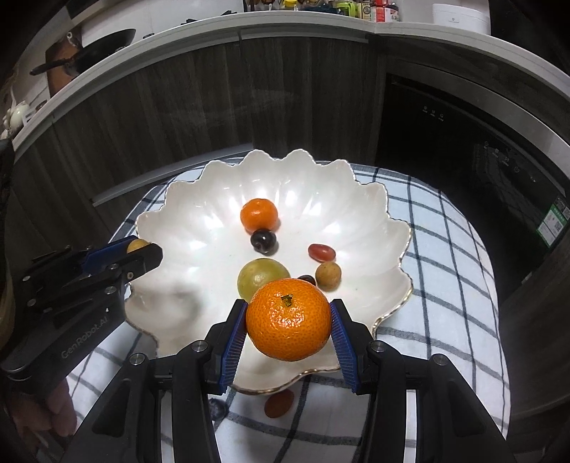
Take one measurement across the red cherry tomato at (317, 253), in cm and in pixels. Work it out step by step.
Actual size ≈ 2.9 cm
Edges: (308, 253), (335, 253)
Size in pixels = 335 - 308 = 27 px
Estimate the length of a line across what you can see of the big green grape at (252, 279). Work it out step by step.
Actual size ≈ 4.3 cm
Edges: (237, 289), (280, 263)
Size in pixels = sqrt((280 - 237)^2 + (289 - 263)^2) = 50 px
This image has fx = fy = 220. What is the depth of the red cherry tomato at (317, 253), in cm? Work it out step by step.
Distance from the camera = focal length * actual size / size in pixels = 220 * 2.9 / 27 = 23.6 cm
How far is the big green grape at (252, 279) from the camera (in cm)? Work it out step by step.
Distance from the camera = focal length * actual size / size in pixels = 220 * 4.3 / 50 = 18.9 cm
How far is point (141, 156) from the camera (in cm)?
48.6
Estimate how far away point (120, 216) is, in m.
0.585
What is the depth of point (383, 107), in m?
0.524
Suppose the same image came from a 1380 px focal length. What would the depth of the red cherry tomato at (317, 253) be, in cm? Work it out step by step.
Distance from the camera = focal length * actual size / size in pixels = 1380 * 2.9 / 27 = 148.2 cm
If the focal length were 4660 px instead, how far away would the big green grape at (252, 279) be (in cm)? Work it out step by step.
Distance from the camera = focal length * actual size / size in pixels = 4660 * 4.3 / 50 = 400.8 cm
